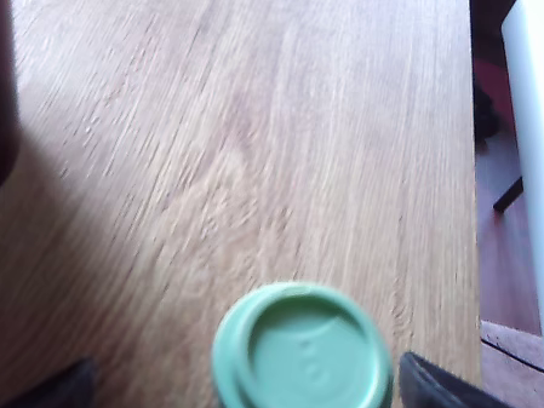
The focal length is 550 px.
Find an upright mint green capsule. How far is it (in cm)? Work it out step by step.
Location: (303, 372)
Edge pixels: (212, 374), (393, 374)
Size in pixels = 393 - 212 = 181 px
Physical size: about 3.5 cm
Distance = focal length * physical size / size in pixels = 550 * 3.5 / 181 = 10.6 cm
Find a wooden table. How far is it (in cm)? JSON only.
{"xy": [230, 115], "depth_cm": 19.6}
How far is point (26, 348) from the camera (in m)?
0.139
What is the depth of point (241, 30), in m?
0.222
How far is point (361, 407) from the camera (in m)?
0.103
